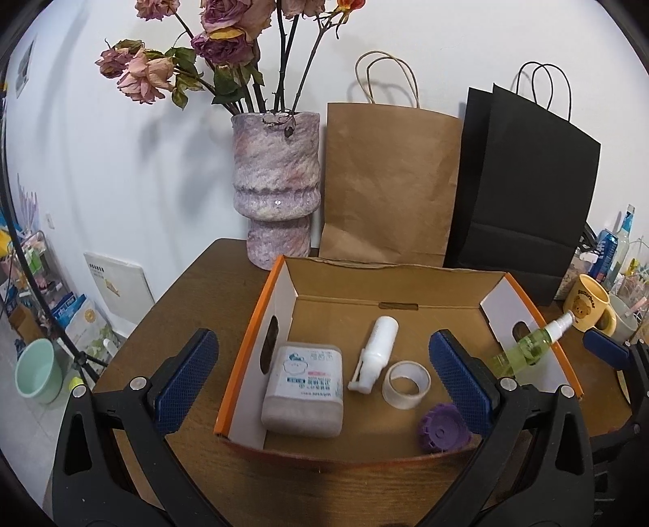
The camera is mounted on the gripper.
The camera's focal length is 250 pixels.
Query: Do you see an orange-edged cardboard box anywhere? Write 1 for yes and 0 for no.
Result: 1
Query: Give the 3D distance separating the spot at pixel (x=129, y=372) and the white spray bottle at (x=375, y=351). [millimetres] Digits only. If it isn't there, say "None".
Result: 280
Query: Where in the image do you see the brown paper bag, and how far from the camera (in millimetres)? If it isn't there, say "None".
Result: (x=390, y=182), 335 millimeters
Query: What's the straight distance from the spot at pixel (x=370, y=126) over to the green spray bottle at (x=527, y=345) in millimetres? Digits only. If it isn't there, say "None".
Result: 339
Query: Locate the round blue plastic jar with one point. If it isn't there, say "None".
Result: None
